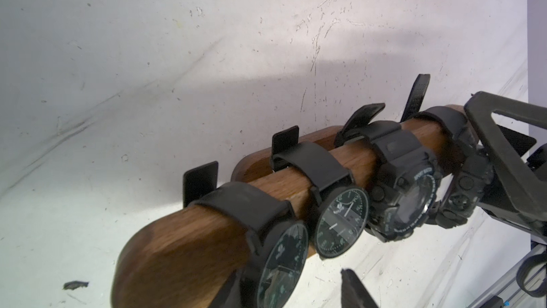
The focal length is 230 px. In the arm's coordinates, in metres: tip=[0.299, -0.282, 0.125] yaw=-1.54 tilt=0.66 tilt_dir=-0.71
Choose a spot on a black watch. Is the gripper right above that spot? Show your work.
Black watch: at (338, 216)
Spot straight below the gripper: (293, 279)
Offset right in the picture ≈ 0.030 m
Offset up in the picture ≈ 0.019 m
Picture right, in the arm's axes = (cos(yaw), sin(yaw)) = (cos(-1.54), sin(-1.54)) = (0.031, -1.000)
Picture up, in the arm's axes = (-sin(yaw), cos(yaw)) = (1.000, 0.031)
Move = offset right × picture right + offset up × picture up = 0.030 × (0.031, -1.000) + 0.019 × (1.000, 0.031) = (0.020, -0.029) m
Target = tip + move = (0.299, -0.282) + (0.020, -0.029) = (0.319, -0.311) m
Distance to move = √(0.020² + (-0.029)²) = 0.035 m
Lined up (within 0.02 m)? 0.035 ≥ 0.02, so no
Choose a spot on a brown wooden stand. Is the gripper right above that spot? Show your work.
Brown wooden stand: at (178, 259)
Spot straight below the gripper: (293, 279)
Offset right in the picture ≈ -0.044 m
Offset up in the picture ≈ 0.012 m
Picture right, in the arm's axes = (cos(yaw), sin(yaw)) = (cos(-1.54), sin(-1.54)) = (0.031, -1.000)
Picture up, in the arm's axes = (-sin(yaw), cos(yaw)) = (1.000, 0.031)
Move = offset right × picture right + offset up × picture up = -0.044 × (0.031, -1.000) + 0.012 × (1.000, 0.031) = (0.011, 0.044) m
Target = tip + move = (0.299, -0.282) + (0.011, 0.044) = (0.310, -0.238) m
Distance to move = √(0.011² + 0.044²) = 0.045 m
Lined up (within 0.02 m)? 0.045 ≥ 0.02, so no
